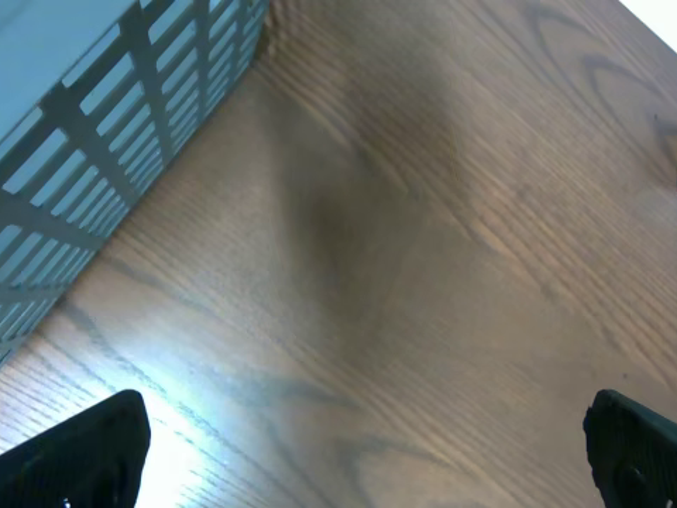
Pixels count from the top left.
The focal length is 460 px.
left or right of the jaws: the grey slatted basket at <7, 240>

Left.

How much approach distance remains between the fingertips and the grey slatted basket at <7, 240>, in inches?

3.8 inches.

